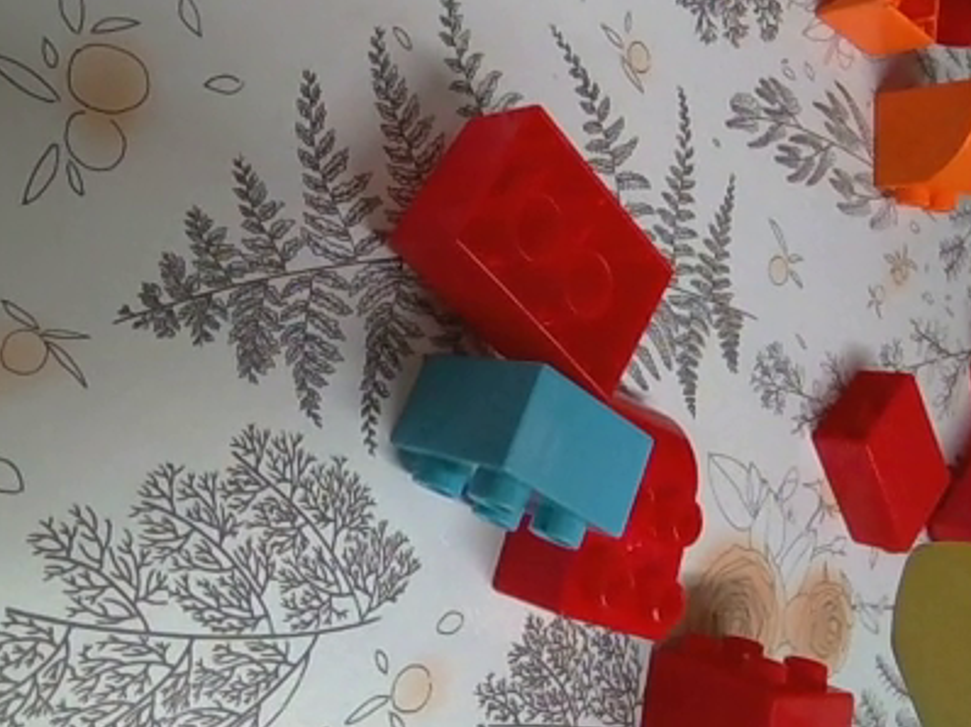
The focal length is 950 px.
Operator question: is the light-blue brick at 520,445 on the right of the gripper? Yes
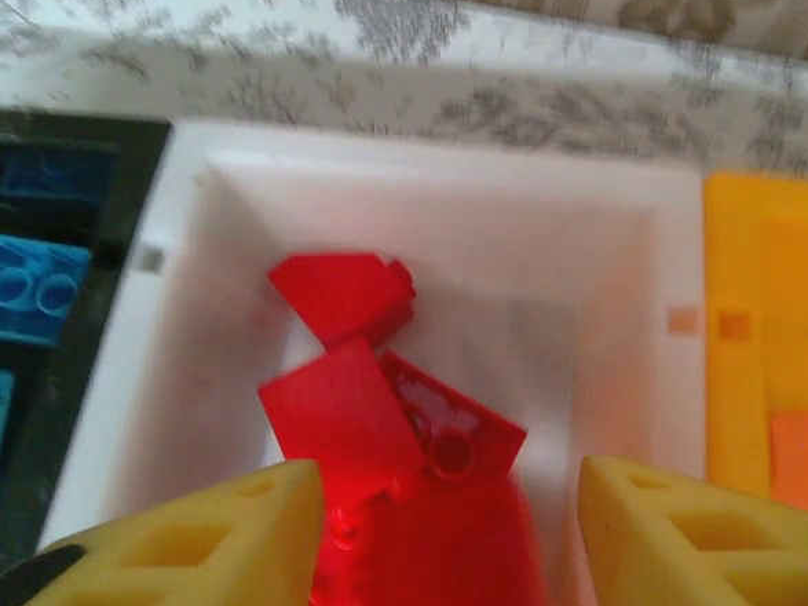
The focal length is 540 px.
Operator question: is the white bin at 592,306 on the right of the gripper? Yes
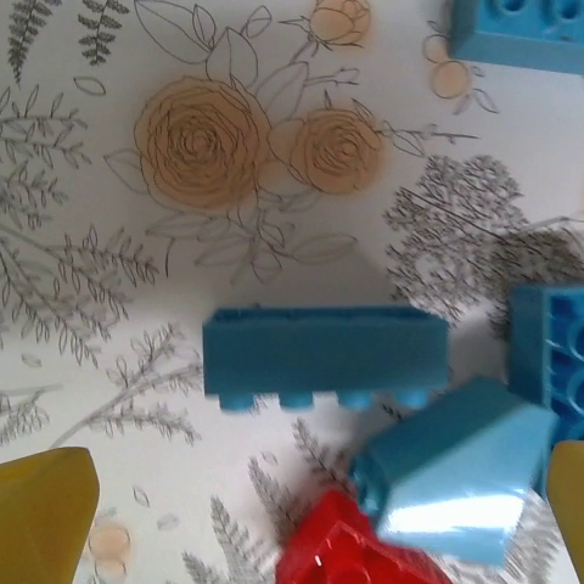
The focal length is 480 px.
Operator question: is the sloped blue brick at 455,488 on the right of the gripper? Yes
